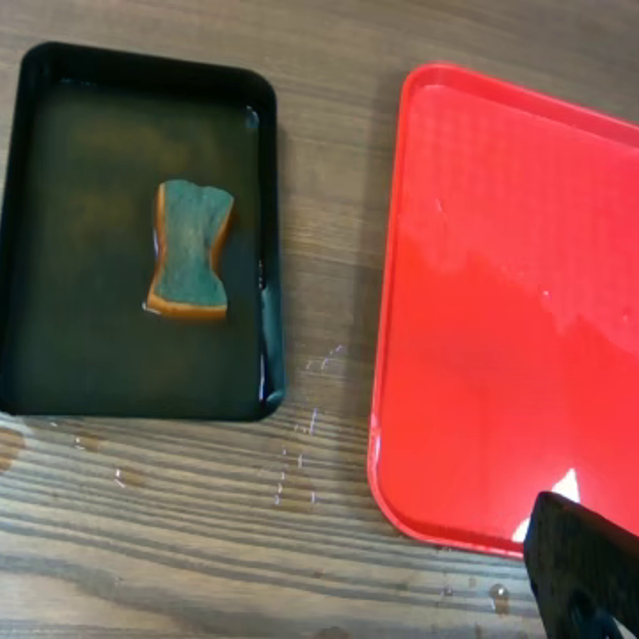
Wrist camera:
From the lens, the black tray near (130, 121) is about 43.8 cm away.
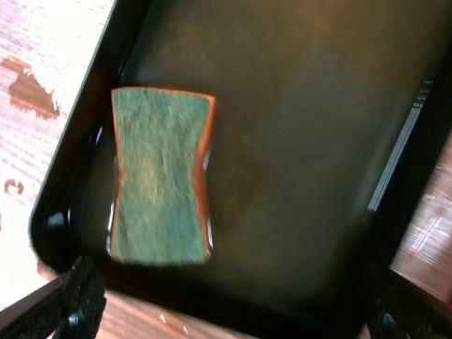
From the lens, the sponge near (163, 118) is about 15.3 cm away.
